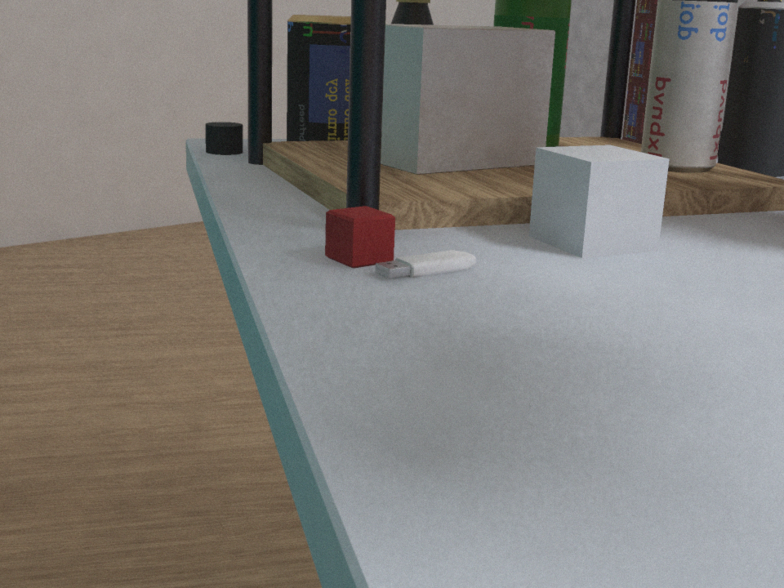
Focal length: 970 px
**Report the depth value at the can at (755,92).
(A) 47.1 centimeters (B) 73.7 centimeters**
(B) 73.7 centimeters

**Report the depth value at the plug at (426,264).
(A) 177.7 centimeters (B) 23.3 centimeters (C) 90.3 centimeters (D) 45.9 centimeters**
(D) 45.9 centimeters

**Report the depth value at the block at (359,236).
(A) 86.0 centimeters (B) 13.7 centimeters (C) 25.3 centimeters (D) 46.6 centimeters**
(D) 46.6 centimeters

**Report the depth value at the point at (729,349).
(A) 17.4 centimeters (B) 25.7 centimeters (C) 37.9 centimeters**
(C) 37.9 centimeters

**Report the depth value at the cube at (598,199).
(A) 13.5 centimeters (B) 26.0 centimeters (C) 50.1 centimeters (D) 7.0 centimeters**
(C) 50.1 centimeters

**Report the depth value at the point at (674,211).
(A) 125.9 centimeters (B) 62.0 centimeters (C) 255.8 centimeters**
(B) 62.0 centimeters

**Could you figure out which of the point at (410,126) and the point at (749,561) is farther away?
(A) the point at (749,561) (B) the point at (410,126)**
(B) the point at (410,126)

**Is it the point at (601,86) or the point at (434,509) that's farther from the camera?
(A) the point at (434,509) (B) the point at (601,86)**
(B) the point at (601,86)

